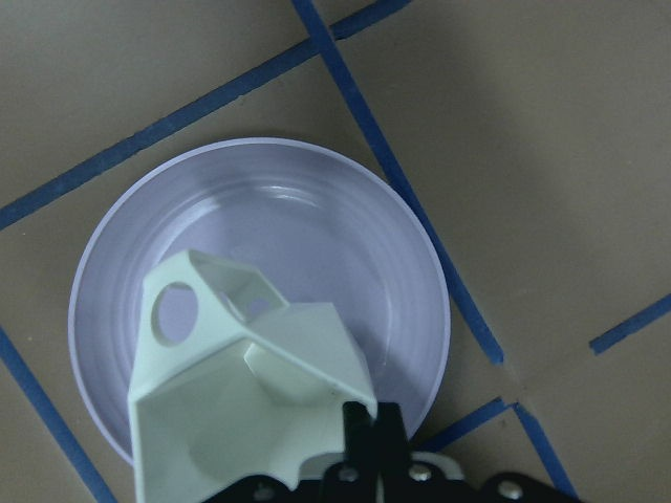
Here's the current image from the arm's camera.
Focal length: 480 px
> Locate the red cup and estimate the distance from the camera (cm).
not in this picture
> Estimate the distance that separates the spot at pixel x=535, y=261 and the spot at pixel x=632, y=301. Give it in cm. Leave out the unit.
6.9
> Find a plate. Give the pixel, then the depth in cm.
x=347, y=241, 27.6 cm
